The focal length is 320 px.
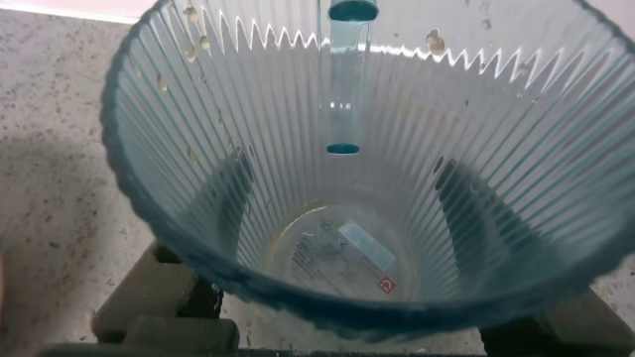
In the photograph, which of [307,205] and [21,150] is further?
[21,150]

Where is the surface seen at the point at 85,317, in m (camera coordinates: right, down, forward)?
(-0.103, 0.061, 0.142)

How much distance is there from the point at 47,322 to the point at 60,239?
39 mm

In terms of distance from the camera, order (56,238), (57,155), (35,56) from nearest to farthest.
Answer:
(56,238) < (57,155) < (35,56)

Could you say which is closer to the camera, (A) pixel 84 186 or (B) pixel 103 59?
(A) pixel 84 186

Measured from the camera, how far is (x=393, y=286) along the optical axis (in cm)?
14.1

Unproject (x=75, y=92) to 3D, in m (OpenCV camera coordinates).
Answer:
(-0.154, -0.058, 0.206)

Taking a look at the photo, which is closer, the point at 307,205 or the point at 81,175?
the point at 307,205

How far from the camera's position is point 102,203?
0.169 metres

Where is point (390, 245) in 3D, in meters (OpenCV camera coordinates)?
(0.034, 0.029, 0.146)

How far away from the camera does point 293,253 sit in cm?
14.7

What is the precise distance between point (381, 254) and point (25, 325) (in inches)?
6.31

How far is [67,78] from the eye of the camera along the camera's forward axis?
211 millimetres

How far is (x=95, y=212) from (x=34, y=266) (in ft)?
0.113

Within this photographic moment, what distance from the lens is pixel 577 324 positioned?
62mm

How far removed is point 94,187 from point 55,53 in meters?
0.123

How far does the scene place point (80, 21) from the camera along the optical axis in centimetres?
23.8

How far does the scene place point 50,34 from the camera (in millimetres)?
231

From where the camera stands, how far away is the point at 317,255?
145 mm

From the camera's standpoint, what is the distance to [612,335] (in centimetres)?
6.1

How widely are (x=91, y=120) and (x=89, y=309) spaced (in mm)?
114

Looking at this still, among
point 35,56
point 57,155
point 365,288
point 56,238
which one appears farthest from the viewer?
point 35,56
